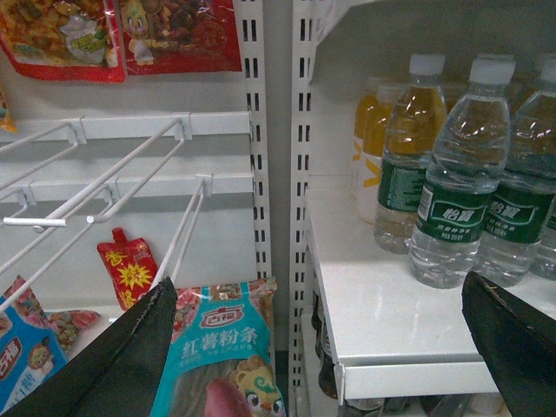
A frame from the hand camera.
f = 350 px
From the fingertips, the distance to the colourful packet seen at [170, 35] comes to 16.6 in.
